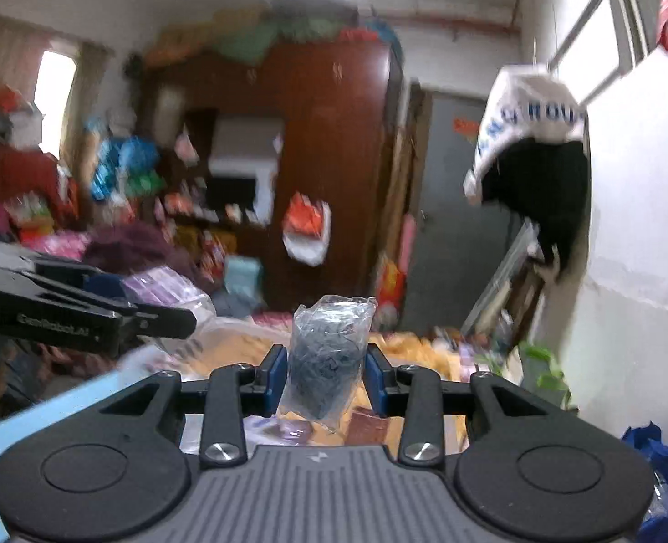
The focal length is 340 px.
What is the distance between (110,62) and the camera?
2.65 meters

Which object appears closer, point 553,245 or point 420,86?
point 553,245

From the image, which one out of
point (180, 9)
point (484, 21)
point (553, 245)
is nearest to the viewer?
point (553, 245)

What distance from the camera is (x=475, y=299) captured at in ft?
8.29

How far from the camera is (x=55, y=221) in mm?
2286

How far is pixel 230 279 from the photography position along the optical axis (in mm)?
2580

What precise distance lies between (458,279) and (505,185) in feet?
5.08

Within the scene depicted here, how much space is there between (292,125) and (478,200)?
1.79m

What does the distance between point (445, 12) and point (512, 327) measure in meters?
2.74

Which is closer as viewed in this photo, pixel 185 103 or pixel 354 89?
pixel 354 89

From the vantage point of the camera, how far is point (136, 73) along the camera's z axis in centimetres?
292.4

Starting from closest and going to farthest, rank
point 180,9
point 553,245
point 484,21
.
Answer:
point 553,245, point 484,21, point 180,9

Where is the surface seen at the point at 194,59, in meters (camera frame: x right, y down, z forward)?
(-1.349, -2.080, 2.652)

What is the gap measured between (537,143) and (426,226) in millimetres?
1555

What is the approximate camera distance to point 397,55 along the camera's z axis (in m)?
2.37

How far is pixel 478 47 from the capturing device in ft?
7.77

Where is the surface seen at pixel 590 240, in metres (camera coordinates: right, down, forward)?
(0.904, -0.108, 0.941)

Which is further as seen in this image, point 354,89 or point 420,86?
point 420,86

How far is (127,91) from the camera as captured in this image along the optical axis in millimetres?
2976

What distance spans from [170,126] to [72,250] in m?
1.94

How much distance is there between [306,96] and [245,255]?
1.37 meters

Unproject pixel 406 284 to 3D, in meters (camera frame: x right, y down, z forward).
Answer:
(0.578, 0.099, 2.676)

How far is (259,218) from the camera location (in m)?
2.90
